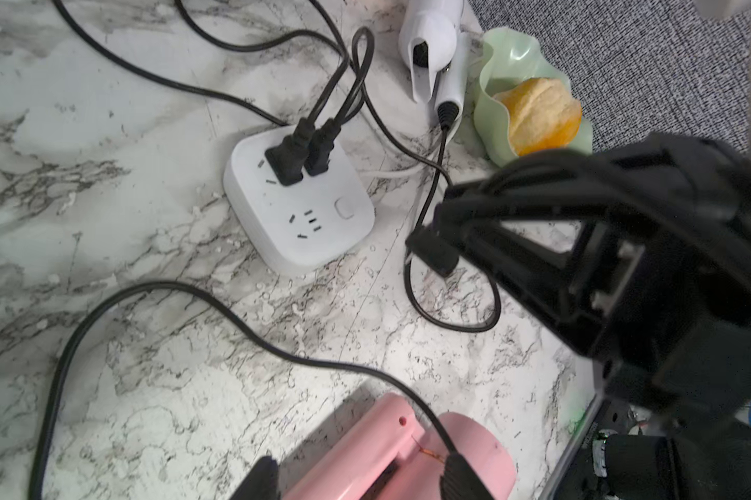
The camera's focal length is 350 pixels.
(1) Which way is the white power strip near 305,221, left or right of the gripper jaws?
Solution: left
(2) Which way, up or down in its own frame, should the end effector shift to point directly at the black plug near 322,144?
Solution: up
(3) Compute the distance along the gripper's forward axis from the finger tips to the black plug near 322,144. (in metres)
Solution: 0.190 metres
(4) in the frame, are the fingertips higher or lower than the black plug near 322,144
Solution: lower
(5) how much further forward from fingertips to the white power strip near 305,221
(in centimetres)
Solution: 17.2 centimetres
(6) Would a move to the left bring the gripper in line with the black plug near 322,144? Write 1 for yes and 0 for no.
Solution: 1
